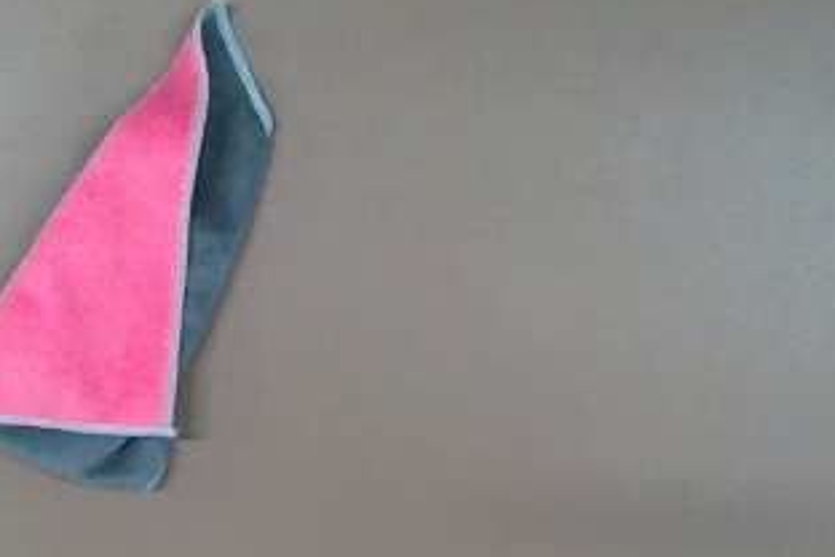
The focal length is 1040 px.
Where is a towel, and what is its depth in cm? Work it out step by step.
Pixel: (62, 381)
Edge pixels: (24, 459), (272, 116)
Apparent size = sqrt((272 - 24)^2 + (459 - 116)^2) = 423 px
Physical size ≈ 22.6 cm
Depth = focal length * physical size / apparent size = 1040 * 22.6 / 423 = 55.6 cm
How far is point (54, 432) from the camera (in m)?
0.560
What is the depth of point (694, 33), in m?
0.540
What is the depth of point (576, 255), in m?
0.557
